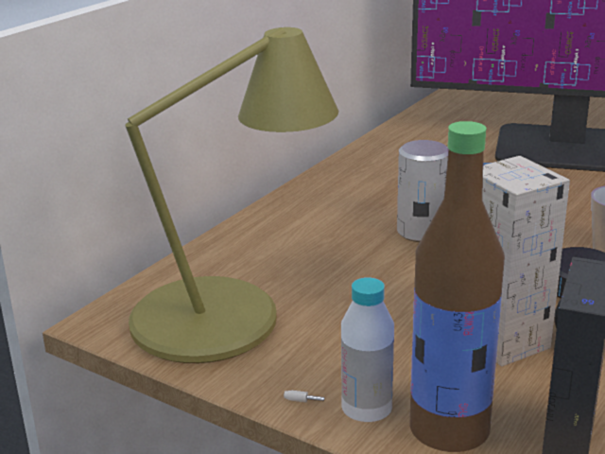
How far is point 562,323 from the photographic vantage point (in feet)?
2.459

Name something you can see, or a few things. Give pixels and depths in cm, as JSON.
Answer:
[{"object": "box", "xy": [528, 251], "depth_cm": 91.2}, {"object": "bottle", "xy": [367, 353], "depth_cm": 85.1}]

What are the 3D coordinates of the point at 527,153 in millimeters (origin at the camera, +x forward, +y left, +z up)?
(1458, -355, 116)

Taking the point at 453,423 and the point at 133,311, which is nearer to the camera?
the point at 453,423

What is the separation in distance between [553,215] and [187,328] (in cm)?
40.6

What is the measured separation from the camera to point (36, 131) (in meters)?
1.012

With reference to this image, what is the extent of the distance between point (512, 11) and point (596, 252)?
18.74 inches

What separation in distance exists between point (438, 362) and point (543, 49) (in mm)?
781

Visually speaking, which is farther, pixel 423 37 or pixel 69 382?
pixel 423 37

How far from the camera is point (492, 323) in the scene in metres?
0.795

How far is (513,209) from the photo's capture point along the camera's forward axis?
882 millimetres

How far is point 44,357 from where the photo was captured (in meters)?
1.103

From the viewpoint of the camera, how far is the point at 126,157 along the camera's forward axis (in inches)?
44.95

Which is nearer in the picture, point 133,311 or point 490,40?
point 133,311

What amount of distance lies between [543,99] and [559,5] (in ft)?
1.128

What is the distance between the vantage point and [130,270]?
1.199 m

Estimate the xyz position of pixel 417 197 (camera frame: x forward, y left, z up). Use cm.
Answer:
(118.5, -14.8, 3.8)

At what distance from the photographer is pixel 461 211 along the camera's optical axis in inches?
29.88
